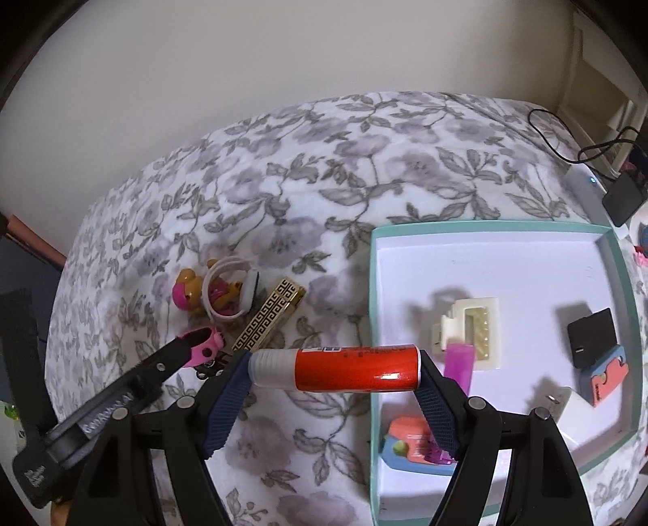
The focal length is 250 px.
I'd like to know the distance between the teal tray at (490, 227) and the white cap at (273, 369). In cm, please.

~20 cm

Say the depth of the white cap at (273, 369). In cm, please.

~10 cm

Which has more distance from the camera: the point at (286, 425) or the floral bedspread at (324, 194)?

The floral bedspread at (324, 194)

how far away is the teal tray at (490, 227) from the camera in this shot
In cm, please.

~17 cm

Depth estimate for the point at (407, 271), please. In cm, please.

~20 cm

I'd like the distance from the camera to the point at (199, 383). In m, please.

~0.21 m

